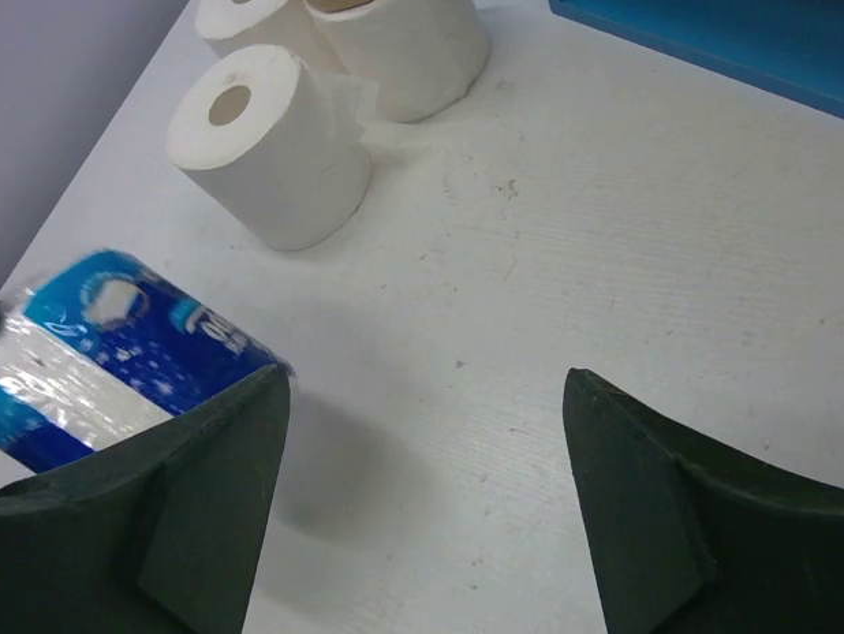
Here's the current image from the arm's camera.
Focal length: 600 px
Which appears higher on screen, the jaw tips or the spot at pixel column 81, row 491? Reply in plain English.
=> The jaw tips are higher in the camera image.
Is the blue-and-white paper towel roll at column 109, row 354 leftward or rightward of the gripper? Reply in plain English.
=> Relative to the end effector, the blue-and-white paper towel roll at column 109, row 354 falls on the left.
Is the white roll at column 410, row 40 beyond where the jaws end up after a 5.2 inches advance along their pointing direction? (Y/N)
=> Y
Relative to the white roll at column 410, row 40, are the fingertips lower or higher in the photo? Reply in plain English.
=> The fingertips are lower in the photo.
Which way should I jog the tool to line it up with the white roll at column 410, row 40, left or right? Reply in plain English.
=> In the photo, the white roll at column 410, row 40 is found to the left of the gripper.
